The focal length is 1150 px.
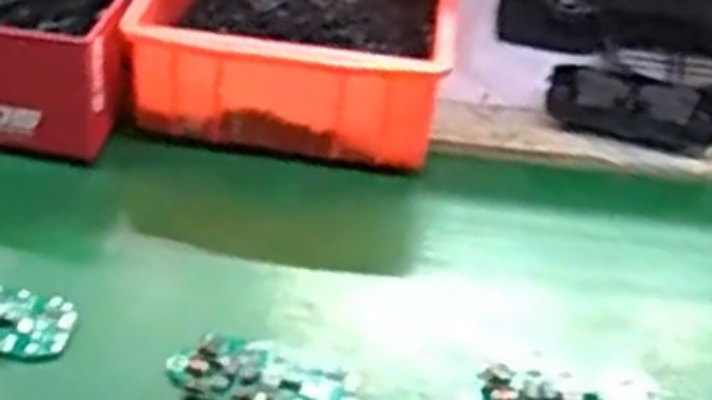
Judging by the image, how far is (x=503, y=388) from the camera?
609 mm

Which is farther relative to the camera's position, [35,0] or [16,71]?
[35,0]

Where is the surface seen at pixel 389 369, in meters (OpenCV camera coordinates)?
(0.017, 0.091, 0.629)

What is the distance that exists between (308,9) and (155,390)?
335 mm

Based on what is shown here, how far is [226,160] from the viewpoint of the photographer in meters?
0.769

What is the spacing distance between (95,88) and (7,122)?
2.59 inches

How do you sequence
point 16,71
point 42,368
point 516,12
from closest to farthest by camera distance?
point 42,368 < point 16,71 < point 516,12

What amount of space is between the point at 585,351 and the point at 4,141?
381 millimetres

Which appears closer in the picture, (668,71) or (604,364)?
(604,364)

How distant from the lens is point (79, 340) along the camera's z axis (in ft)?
2.040

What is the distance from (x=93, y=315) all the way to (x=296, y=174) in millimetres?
194

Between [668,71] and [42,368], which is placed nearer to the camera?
[42,368]

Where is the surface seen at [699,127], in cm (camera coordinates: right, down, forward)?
(21.8, -4.7, 78.4)

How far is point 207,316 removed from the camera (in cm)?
64.3

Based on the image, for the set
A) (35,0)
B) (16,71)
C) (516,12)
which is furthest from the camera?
(516,12)

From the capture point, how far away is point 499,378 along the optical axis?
623 millimetres

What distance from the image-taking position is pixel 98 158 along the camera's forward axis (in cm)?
74.1

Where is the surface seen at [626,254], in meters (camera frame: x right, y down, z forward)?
(0.165, 0.034, 0.747)

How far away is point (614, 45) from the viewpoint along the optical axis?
856 mm

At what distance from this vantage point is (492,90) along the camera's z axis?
849mm

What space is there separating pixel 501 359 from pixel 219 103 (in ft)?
0.783

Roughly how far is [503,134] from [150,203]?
24.0 cm

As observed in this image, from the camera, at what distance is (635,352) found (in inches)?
26.48
